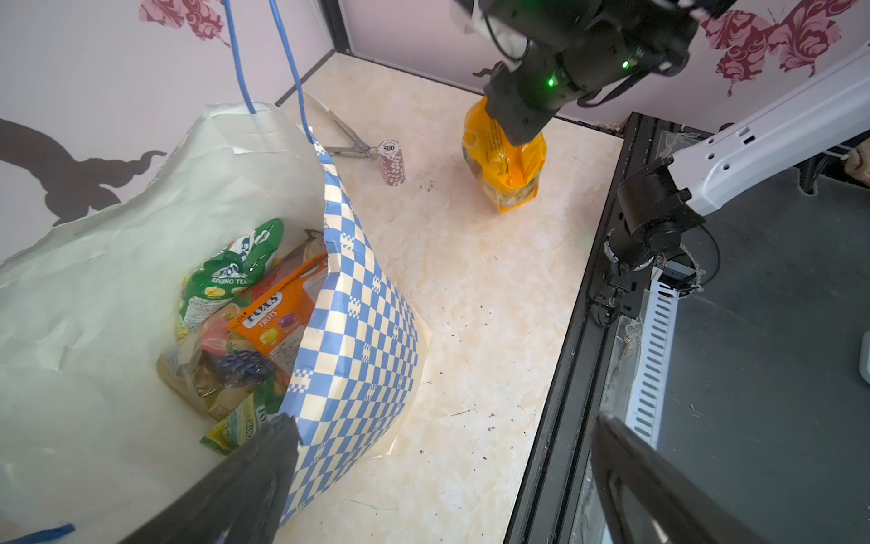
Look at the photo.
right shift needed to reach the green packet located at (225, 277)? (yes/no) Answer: No
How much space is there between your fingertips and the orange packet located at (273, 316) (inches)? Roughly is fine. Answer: 10 in
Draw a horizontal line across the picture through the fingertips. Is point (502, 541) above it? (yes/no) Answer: No
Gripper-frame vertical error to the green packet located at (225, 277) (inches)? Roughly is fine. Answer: 3 in down
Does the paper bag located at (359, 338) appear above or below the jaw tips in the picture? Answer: Above
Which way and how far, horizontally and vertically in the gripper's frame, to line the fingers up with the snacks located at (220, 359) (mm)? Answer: 223 mm left, 137 mm down
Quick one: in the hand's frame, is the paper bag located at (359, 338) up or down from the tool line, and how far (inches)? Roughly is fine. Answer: 2 in down
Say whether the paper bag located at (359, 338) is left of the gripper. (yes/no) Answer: Yes
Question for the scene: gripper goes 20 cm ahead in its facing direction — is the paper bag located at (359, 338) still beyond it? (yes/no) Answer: No
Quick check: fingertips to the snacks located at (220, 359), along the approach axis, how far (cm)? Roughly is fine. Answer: 17 cm
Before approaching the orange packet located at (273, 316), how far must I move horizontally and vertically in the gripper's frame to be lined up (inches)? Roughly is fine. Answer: 6 in left, 4 in down
